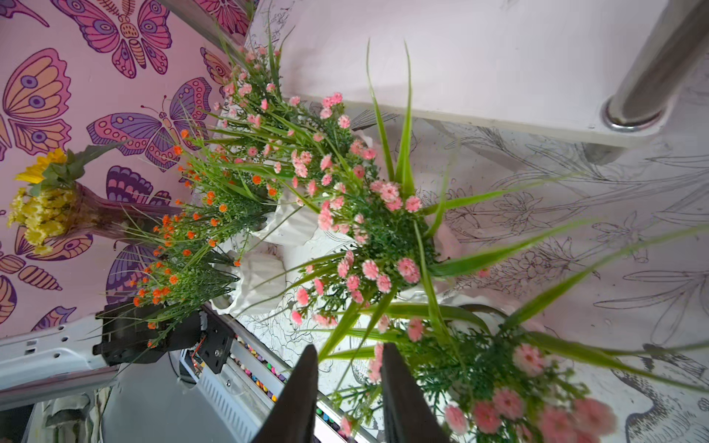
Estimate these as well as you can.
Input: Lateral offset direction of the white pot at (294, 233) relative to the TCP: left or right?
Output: left
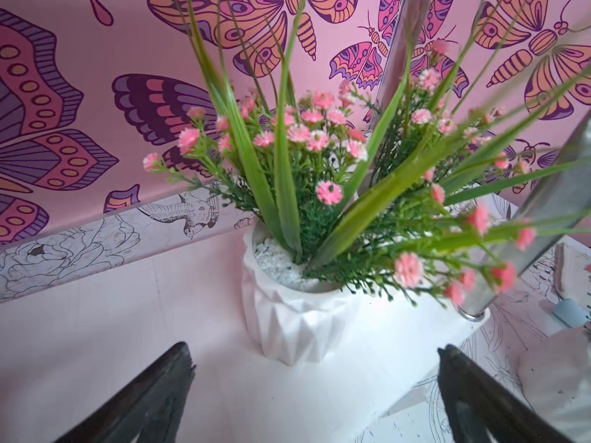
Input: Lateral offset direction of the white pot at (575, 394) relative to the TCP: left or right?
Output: right
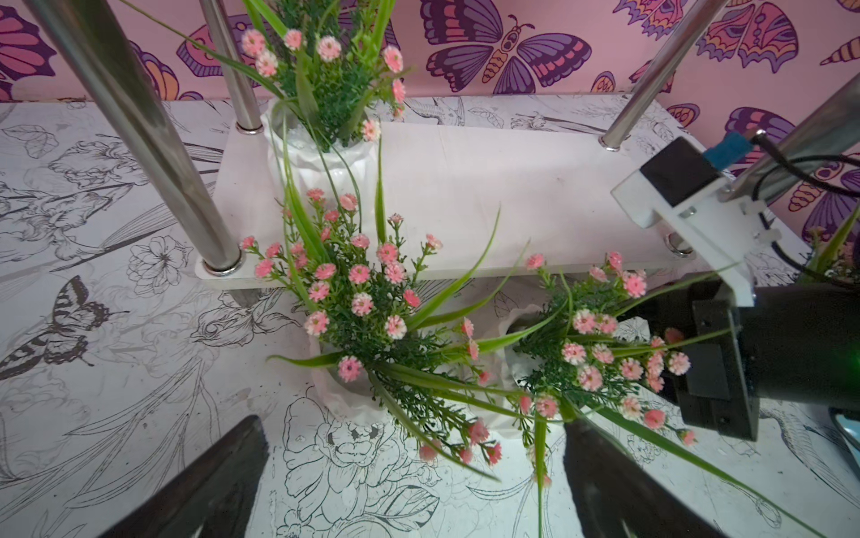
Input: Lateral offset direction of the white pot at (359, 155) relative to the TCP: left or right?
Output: left
